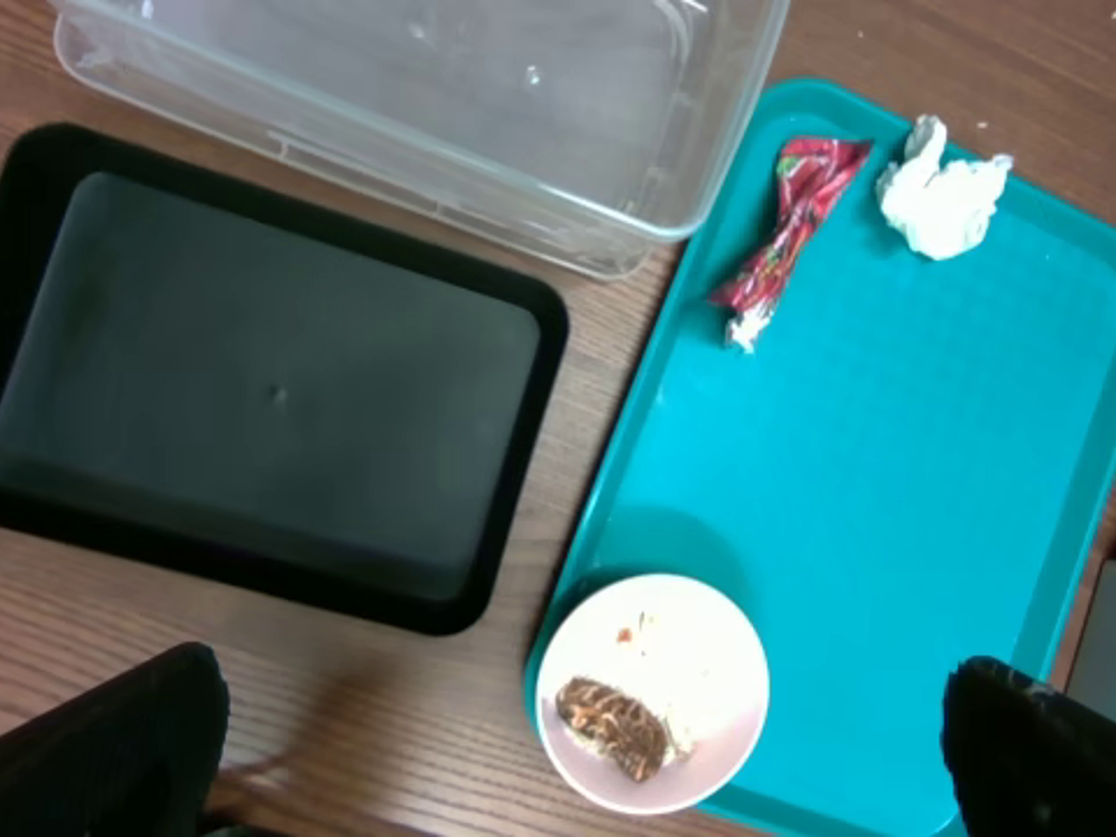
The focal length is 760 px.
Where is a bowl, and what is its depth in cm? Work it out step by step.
Position in the image: (656, 638)
Opposite edges: (566, 780), (739, 607)
Size in pixels = √((739 − 566)² + (780 − 607)²) = 245 px
Physical size ≈ 12.6 cm
Depth = focal length × physical size / size in pixels = 760 × 12.6 / 245 = 39.1 cm
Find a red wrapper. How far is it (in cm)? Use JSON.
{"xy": [821, 163], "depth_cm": 42.2}
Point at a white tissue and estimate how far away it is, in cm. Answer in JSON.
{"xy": [935, 196], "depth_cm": 42.6}
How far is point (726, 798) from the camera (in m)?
0.427
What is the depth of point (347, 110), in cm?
30.7
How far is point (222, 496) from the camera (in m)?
0.386
